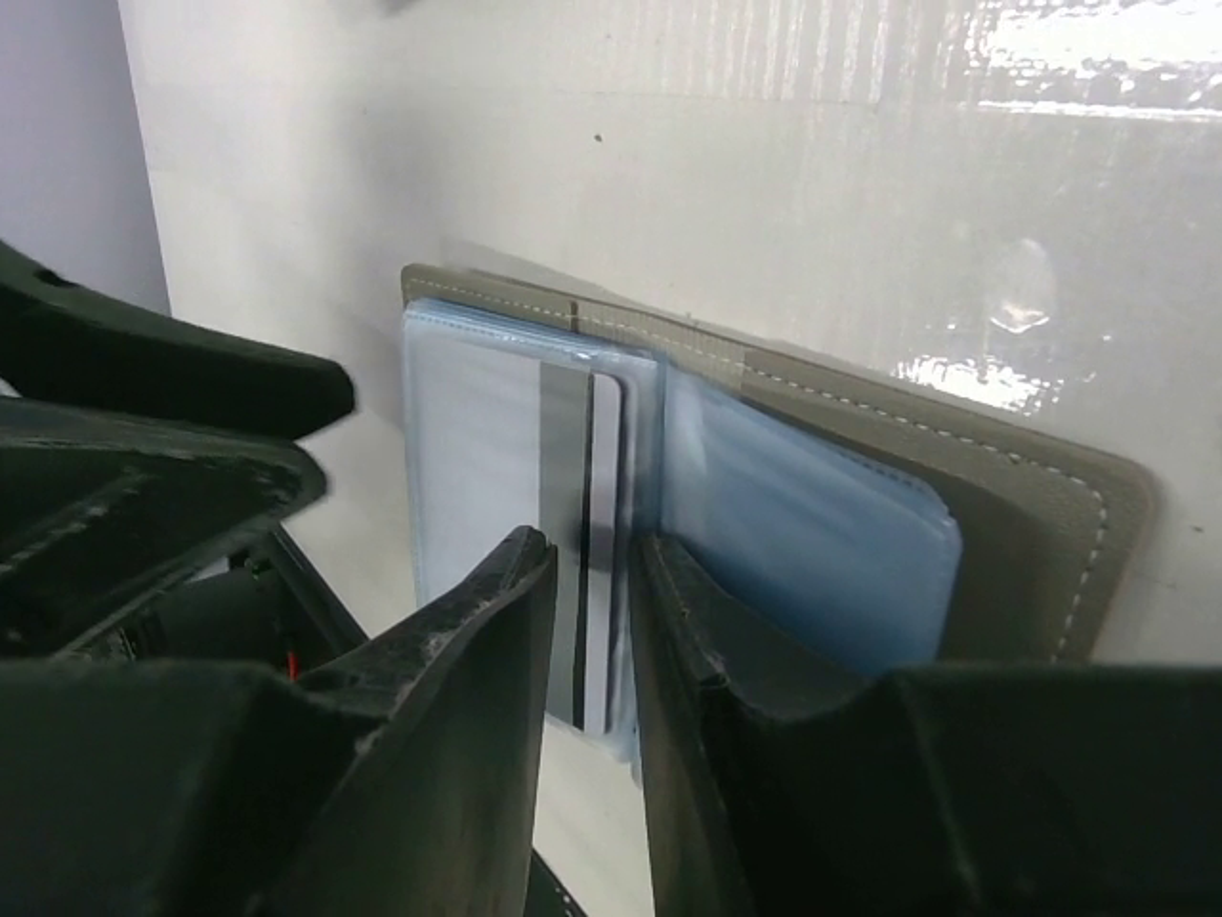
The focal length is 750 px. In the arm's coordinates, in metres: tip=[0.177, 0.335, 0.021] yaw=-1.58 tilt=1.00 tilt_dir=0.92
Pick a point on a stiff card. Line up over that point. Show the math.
Stiff card: at (604, 459)
Going straight down, the gripper lands at: (599, 544)
Offset right in the image ≈ 0.002 m
Offset up in the image ≈ 0.018 m
Image right, in the arm's axes = (cos(yaw), sin(yaw)) = (cos(-1.58), sin(-1.58)) = (-0.009, -1.000)
Image up, in the arm's axes = (-sin(yaw), cos(yaw)) = (1.000, -0.009)
Move = offset right × image right + offset up × image up = 0.002 × (-0.009, -1.000) + 0.018 × (1.000, -0.009) = (0.018, -0.002) m
Goal = tip + move = (0.177, 0.335) + (0.018, -0.002) = (0.195, 0.333) m
Distance to move = √(0.018² + (-0.002)²) = 0.018 m
Lined up before moving (within 0.02 m)? 0.018 < 0.02, so yes
